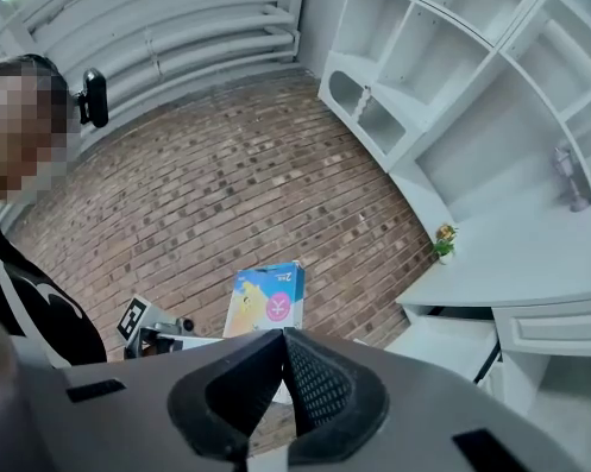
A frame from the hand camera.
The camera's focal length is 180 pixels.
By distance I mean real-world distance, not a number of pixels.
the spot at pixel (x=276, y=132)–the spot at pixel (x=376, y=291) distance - 39.6 inches
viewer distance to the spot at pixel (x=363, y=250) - 32.9 inches
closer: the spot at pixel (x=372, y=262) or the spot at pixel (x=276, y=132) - The spot at pixel (x=372, y=262)
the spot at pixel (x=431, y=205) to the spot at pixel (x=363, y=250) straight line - 17.4 inches
